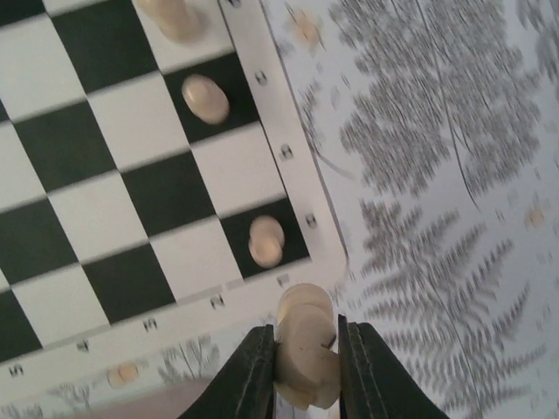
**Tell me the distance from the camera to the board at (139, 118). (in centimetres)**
18.6 centimetres

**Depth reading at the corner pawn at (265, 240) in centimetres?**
18.4 centimetres

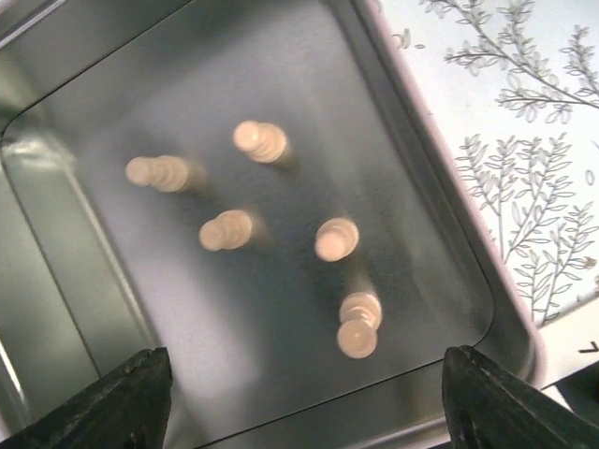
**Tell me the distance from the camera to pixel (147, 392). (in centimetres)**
8.2 centimetres

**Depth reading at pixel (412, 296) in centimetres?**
16.6 centimetres

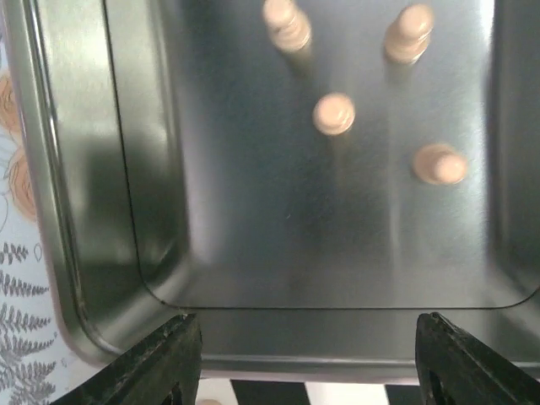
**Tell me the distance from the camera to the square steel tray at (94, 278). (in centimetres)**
14.9 centimetres

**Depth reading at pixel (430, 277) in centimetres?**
15.3 centimetres

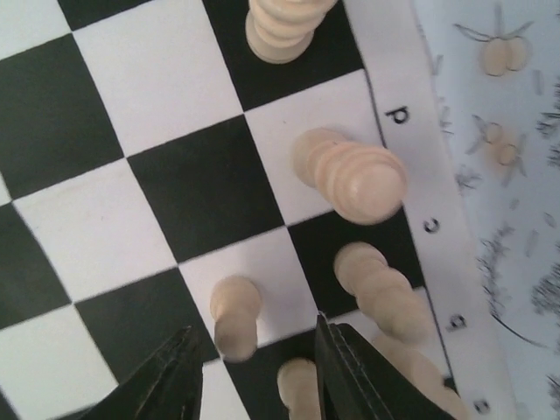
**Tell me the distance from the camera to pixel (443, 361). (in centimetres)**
13.7 centimetres

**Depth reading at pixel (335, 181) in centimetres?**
7.4 centimetres

